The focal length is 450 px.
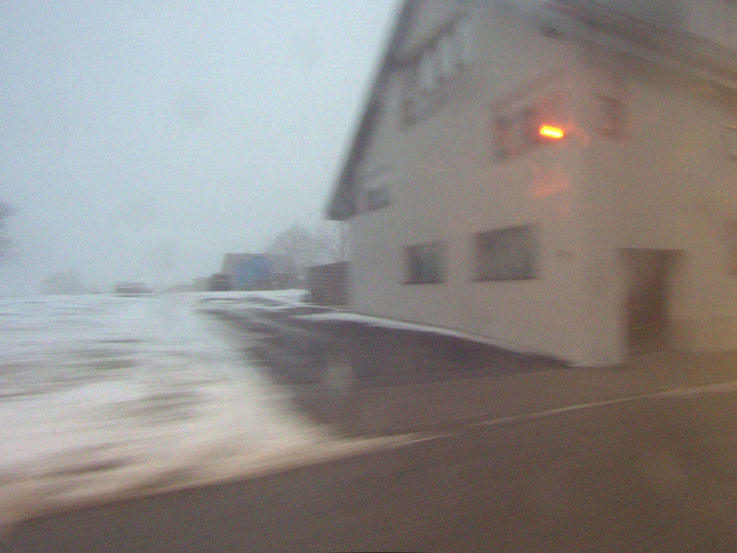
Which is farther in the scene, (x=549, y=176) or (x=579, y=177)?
(x=549, y=176)

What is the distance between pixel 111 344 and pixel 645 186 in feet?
34.4

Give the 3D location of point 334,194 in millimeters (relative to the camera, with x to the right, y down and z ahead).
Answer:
(-1311, -3076, 17723)

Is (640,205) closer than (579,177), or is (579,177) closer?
(579,177)

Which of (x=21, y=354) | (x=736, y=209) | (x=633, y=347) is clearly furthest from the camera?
(x=736, y=209)

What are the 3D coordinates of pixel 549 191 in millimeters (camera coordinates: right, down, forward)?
(3553, -1592, 8796)

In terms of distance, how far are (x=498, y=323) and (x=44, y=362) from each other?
27.2 feet

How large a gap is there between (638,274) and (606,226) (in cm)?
196

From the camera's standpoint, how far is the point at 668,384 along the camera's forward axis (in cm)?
682

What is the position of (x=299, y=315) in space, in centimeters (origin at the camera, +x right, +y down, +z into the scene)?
(-253, 138, 1678)

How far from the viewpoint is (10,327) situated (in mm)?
10377

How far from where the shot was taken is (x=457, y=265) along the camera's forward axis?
11.6 meters

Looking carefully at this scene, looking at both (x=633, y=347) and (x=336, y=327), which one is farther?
(x=336, y=327)

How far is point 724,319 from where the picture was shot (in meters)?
10.2

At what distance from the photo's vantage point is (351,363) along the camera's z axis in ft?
26.2

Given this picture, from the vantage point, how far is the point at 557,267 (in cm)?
863

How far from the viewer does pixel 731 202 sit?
10544 millimetres

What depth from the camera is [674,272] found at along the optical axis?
976 centimetres

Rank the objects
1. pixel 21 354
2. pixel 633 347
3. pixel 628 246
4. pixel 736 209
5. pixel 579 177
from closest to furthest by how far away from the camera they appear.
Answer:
pixel 21 354 < pixel 579 177 < pixel 628 246 < pixel 633 347 < pixel 736 209

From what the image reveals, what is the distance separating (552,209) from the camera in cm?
872

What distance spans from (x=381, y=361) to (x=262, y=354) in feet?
7.61

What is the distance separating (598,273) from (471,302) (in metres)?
3.36

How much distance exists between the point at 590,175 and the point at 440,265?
4724 mm
